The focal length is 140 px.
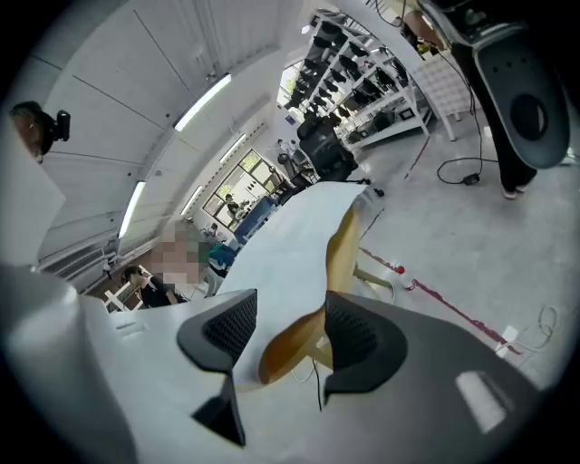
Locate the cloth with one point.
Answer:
(280, 244)

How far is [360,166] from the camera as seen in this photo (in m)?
1.974

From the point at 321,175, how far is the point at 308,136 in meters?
0.494

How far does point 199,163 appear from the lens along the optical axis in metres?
3.366

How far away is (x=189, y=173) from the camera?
3.281m

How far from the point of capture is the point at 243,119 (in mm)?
3267

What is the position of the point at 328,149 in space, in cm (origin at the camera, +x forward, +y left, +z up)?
(136.0, -43.8, 86.7)

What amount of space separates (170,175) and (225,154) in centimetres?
175.9

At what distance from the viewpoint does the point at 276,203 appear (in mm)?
2096

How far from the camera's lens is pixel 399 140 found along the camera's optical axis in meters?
1.471

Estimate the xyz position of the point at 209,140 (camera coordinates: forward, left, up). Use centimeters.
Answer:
(295.5, 206.4, 227.8)

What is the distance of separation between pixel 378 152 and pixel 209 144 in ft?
12.928

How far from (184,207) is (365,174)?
499.2 centimetres

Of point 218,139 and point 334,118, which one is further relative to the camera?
point 218,139

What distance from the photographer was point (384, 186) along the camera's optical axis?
1215mm

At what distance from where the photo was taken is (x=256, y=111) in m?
3.260

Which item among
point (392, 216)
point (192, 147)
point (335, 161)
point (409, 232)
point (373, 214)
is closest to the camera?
point (409, 232)

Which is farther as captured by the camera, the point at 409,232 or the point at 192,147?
the point at 192,147
